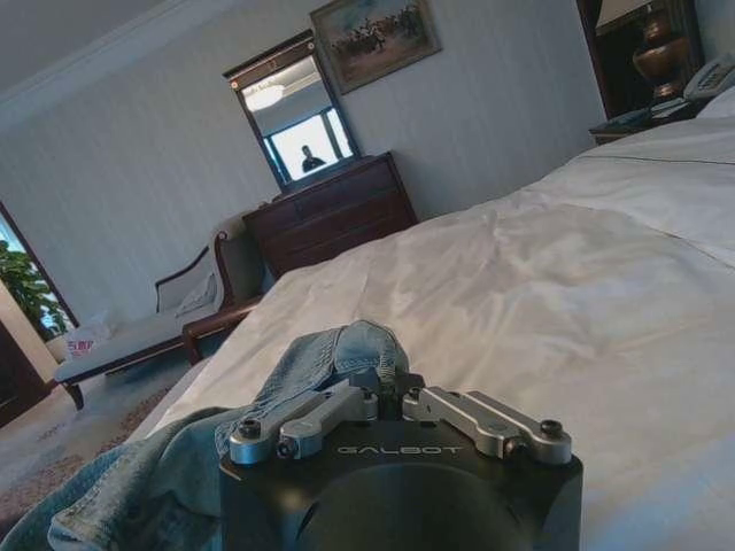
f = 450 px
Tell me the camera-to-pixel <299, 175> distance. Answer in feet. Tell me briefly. Roughly 11.6 ft.
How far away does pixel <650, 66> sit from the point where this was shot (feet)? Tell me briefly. It's 6.6 ft away.
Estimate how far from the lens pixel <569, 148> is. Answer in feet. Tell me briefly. Roughly 11.0 ft.
